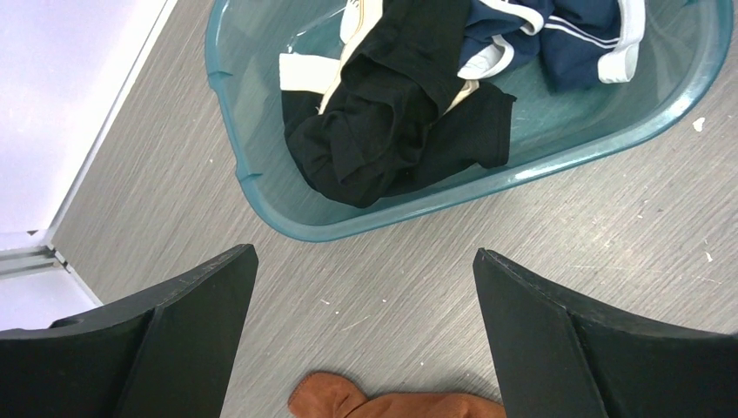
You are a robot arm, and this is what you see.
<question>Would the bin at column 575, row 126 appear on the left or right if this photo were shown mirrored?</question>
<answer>left</answer>
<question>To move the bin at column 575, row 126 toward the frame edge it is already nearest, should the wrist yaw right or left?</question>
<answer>left</answer>
